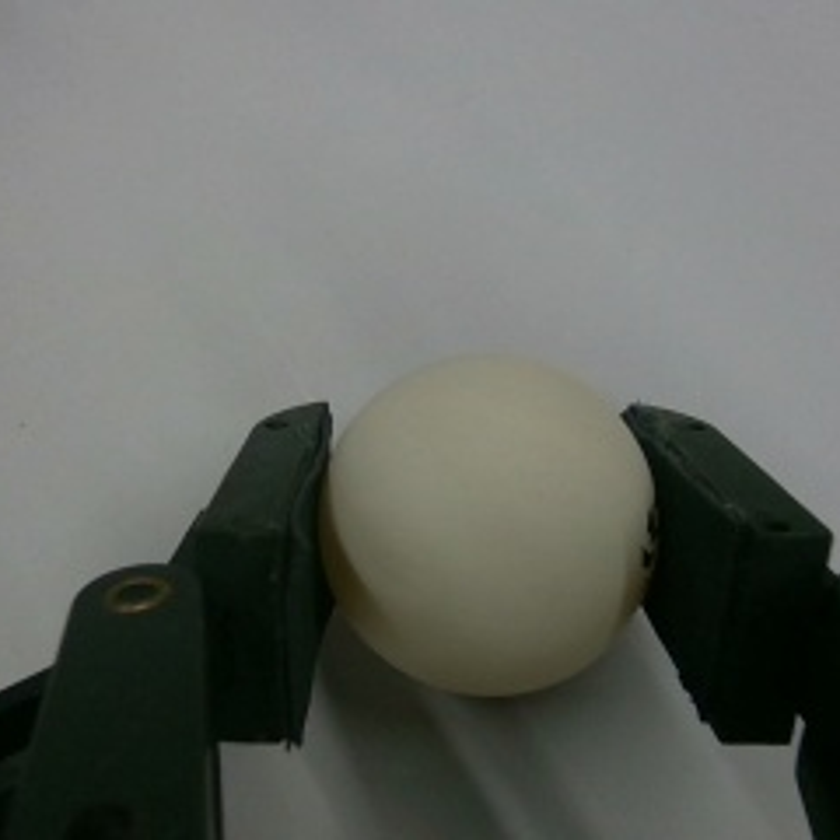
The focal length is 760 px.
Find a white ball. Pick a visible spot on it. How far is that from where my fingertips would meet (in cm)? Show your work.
Where the fingertips would meet: at (475, 463), depth ≈ 11.2 cm
White ball: at (491, 484), depth ≈ 6.3 cm
Ahead = object depth - fingertip depth = 6.3 - 11.2 = -4.9 cm
Right of the fingertips ≈ -0.2 cm
Down from the fingertips ≈ -0.1 cm
Straight-line distance = √(ahead² + right² + down²) = √((-4.9)² + (-0.2)² + (-0.1)²) = 4.9 cm
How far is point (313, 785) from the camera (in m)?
0.097
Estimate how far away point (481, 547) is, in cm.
6.2
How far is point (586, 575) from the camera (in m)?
0.063
